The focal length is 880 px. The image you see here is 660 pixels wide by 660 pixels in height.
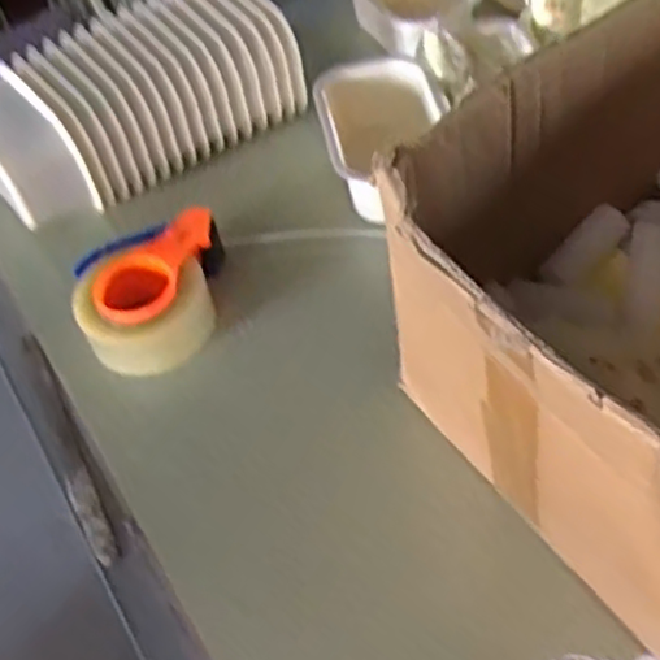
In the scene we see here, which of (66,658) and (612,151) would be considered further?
(66,658)

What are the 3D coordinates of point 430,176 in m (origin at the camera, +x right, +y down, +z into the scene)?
(0.071, -0.109, 0.626)

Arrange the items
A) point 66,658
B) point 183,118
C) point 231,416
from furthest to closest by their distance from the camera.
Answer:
point 66,658 → point 183,118 → point 231,416

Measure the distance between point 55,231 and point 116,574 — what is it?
37.1 cm

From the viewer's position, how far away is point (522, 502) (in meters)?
0.674

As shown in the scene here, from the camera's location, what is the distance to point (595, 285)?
797 millimetres

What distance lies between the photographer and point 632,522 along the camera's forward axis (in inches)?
20.32

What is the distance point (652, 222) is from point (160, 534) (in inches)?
19.86

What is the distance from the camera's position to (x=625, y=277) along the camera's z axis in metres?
0.770

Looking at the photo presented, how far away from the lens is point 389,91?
3.000 feet

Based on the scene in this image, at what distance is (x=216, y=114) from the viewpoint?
92.2 cm

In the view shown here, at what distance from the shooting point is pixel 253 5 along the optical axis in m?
0.922

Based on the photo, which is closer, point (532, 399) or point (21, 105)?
point (532, 399)

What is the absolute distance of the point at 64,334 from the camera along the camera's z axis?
883 millimetres

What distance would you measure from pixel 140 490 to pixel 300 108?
1.479ft

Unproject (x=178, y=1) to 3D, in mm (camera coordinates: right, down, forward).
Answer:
(-157, -341, 921)

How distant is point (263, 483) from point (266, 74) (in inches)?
16.84

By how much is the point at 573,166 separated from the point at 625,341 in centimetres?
15.0

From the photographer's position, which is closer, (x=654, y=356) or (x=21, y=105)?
(x=654, y=356)

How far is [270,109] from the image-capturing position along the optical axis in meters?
0.954

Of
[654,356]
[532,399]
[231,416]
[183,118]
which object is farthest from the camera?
[183,118]

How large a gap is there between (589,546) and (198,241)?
0.457m

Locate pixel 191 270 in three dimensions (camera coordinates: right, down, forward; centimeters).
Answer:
(-12.8, -5.5, 81.8)
